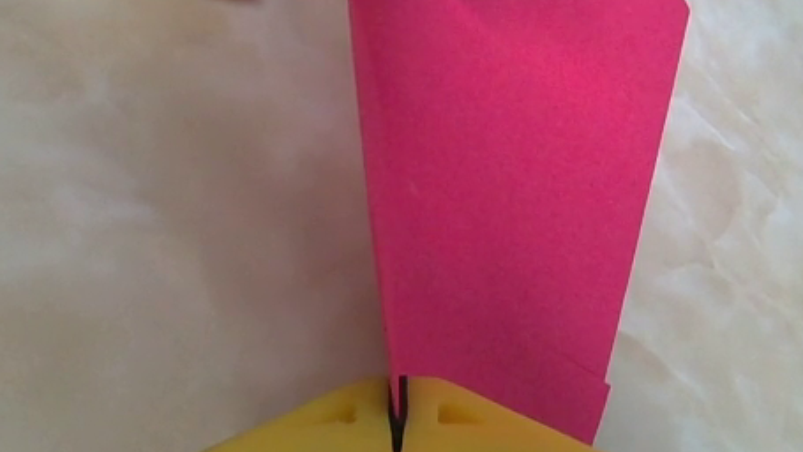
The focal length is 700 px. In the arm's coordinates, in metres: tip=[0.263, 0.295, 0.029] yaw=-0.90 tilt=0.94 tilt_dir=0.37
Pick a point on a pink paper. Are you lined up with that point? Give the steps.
Pink paper: pixel (514, 85)
Spot straight below the gripper: (346, 425)
Offset right in the picture ≈ 0.034 m
Offset up in the picture ≈ 0.069 m
Picture right, in the arm's axes = (cos(yaw), sin(yaw)) = (cos(-0.90), sin(-0.90)) = (0.622, -0.783)
Picture up, in the arm's axes = (-sin(yaw), cos(yaw)) = (0.783, 0.622)
Move = offset right × picture right + offset up × picture up = 0.034 × (0.622, -0.783) + 0.069 × (0.783, 0.622) = (0.075, 0.016) m
New position = tip + move = (0.263, 0.295) + (0.075, 0.016) = (0.338, 0.311) m
Distance to move = √(0.075² + 0.016²) = 0.077 m
Lined up (within 0.02 m)? 0.077 ≥ 0.02, so no
